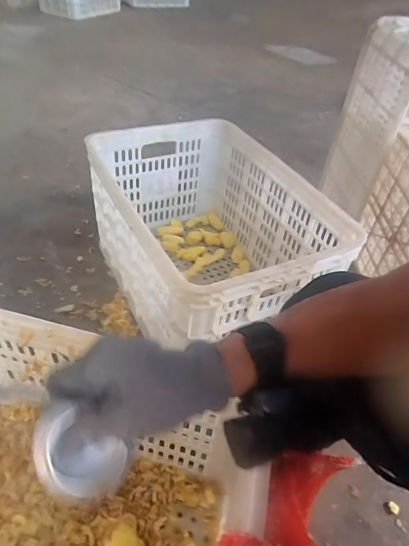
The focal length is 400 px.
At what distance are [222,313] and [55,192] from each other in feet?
2.662

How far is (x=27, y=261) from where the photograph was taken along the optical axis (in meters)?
0.957

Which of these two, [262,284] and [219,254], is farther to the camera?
[219,254]

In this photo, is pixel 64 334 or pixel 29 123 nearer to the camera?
pixel 64 334

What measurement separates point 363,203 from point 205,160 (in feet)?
1.367

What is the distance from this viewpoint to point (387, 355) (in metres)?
0.292

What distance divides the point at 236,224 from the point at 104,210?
1.166ft

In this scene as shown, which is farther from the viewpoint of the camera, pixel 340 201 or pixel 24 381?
pixel 340 201

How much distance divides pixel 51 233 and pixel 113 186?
391 mm

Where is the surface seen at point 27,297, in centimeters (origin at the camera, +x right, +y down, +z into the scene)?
(-39.0, 5.4, 88.2)

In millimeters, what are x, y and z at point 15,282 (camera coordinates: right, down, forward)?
(-428, 22, 905)

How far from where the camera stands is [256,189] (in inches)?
36.89

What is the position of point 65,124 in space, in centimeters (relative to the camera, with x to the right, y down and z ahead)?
(-52.8, -56.5, 152.2)

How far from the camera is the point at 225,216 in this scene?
42.91 inches

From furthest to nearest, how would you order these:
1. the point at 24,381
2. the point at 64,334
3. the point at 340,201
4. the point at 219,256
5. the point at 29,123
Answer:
the point at 29,123, the point at 340,201, the point at 219,256, the point at 24,381, the point at 64,334

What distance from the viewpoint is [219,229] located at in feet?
3.617

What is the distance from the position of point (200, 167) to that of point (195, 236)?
0.589 feet

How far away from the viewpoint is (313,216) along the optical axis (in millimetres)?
775

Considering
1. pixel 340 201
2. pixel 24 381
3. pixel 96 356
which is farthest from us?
pixel 340 201

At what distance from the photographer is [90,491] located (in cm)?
25.4

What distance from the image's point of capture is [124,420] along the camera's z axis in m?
0.248

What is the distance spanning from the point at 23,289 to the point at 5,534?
503mm

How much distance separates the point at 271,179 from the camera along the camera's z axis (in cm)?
87.0
